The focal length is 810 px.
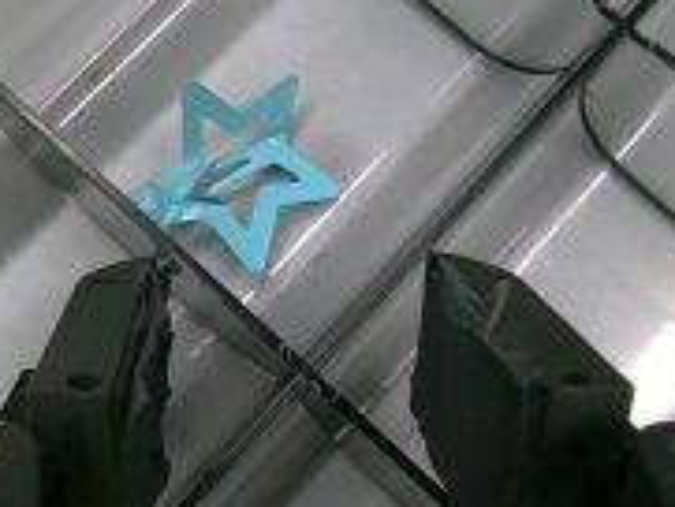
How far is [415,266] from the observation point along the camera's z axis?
0.395ft

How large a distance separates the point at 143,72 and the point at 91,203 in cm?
2.4

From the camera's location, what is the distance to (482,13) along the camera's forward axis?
0.435 ft

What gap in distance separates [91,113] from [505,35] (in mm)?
65

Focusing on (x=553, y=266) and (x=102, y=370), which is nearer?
(x=102, y=370)

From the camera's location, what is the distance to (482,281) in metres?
0.08

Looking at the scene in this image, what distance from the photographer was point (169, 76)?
0.12 meters

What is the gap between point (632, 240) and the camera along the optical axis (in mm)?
127

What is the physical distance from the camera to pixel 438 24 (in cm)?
13.1

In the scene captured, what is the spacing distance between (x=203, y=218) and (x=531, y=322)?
0.06m

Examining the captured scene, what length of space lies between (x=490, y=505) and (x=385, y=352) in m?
0.05

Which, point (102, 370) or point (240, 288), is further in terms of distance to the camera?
point (240, 288)

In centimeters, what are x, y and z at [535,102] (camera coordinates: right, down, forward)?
(2.9, -2.3, 12.9)

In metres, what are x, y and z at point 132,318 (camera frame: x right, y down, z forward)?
(-0.019, 0.006, 0.072)

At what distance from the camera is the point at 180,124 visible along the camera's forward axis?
12.0 centimetres

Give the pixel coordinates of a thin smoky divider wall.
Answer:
(80,180)

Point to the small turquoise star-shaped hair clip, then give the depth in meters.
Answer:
(244,165), 0.118 meters

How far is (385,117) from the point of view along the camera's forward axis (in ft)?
0.41
